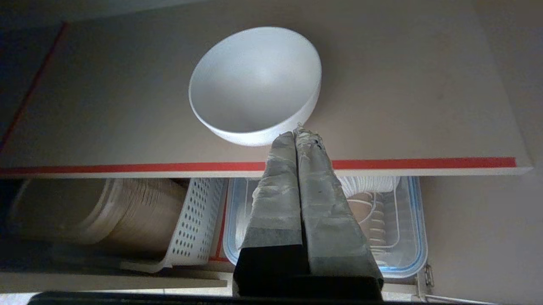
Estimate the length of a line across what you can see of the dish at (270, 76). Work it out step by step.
Actual size ≈ 12.4 cm
Endpoints: (199, 120), (316, 49)
Size in the image = √((316 - 199)² + (120 - 49)²) = 137 px
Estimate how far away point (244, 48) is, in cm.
28.6
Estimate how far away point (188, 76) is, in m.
0.342
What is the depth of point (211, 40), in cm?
35.9
